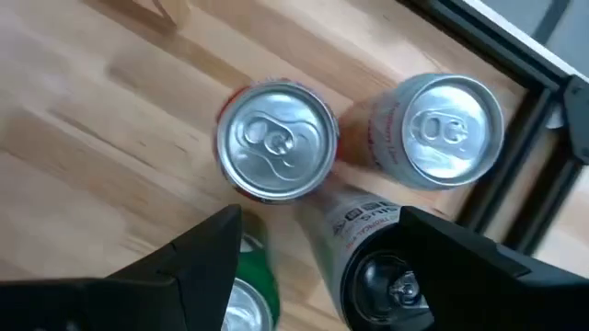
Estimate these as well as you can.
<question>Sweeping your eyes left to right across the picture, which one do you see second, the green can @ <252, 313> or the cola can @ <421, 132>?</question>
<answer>The cola can</answer>
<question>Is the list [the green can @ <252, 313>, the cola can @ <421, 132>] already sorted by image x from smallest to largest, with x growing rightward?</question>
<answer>Yes</answer>
